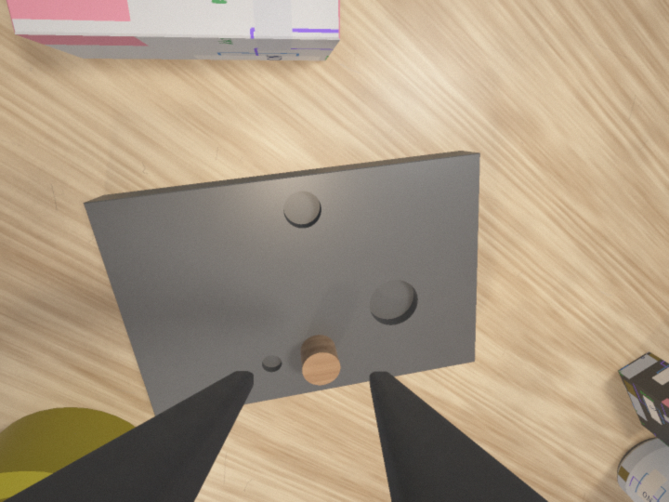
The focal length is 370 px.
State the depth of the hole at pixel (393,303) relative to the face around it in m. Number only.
0.008

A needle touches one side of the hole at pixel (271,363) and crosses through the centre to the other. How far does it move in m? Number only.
0.012

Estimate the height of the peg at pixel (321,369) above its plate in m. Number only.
0.019

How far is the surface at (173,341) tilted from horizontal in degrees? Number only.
0

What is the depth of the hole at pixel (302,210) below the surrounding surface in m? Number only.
0.009

